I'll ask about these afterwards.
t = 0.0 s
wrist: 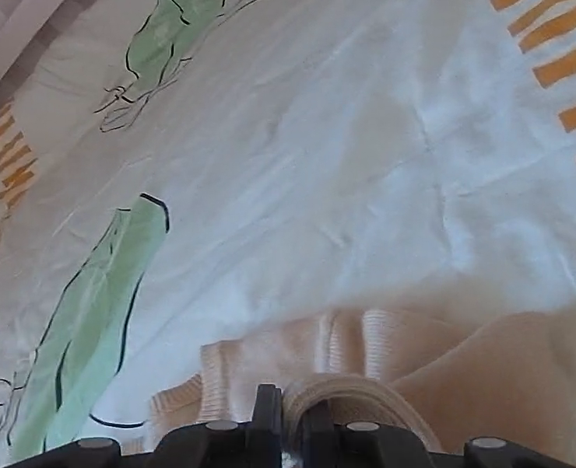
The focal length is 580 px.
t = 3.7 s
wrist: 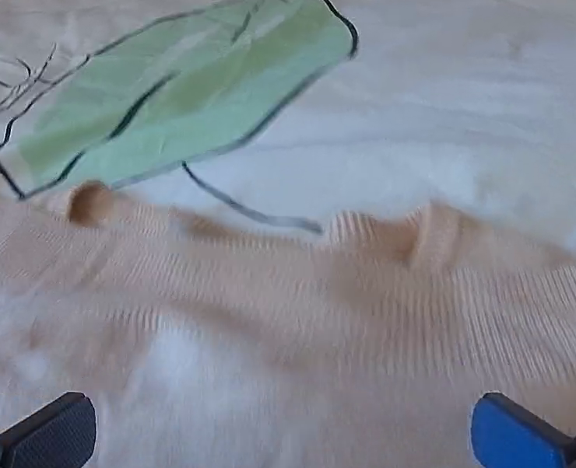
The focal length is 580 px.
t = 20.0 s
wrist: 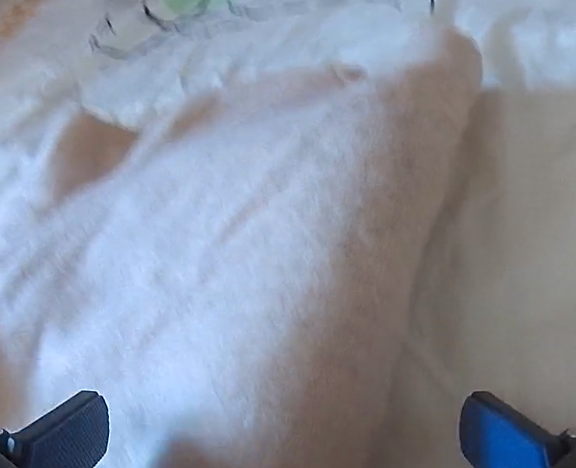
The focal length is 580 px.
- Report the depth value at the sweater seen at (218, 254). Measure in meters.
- 0.167 m
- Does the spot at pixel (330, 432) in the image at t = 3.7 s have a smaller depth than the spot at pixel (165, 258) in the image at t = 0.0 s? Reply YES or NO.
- YES
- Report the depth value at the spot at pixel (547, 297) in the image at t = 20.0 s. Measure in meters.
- 0.162 m
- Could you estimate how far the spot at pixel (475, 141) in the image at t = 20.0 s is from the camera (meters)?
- 0.218 m
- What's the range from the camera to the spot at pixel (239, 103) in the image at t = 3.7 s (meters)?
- 0.313 m
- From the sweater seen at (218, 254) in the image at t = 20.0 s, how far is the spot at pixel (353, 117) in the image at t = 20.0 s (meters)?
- 0.063 m
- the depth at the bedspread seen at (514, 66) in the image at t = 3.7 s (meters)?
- 0.307 m
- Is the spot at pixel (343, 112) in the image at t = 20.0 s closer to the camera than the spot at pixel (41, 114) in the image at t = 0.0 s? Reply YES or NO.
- YES
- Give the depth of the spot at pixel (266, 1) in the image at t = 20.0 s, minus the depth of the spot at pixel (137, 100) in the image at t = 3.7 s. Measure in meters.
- 0.058 m
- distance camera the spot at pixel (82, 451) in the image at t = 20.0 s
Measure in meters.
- 0.113 m
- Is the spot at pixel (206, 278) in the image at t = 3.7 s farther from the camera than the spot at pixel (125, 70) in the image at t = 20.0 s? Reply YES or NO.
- NO
